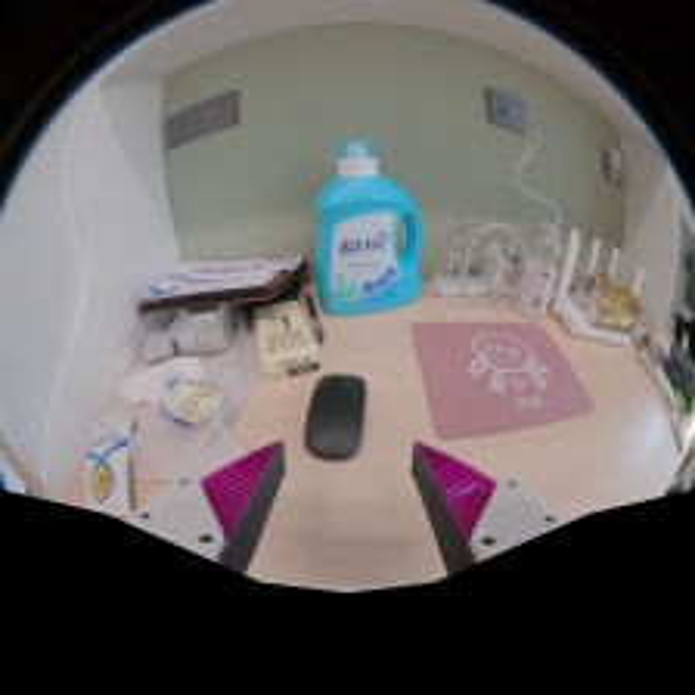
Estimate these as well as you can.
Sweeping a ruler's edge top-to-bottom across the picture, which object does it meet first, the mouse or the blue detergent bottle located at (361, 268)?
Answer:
The blue detergent bottle.
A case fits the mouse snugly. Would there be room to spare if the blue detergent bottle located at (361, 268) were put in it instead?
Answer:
No.
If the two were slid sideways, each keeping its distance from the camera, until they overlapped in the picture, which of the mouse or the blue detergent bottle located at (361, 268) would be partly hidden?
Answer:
The blue detergent bottle.
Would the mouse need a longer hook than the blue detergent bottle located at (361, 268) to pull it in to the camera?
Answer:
No.
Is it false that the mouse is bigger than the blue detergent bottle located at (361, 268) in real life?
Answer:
Yes.
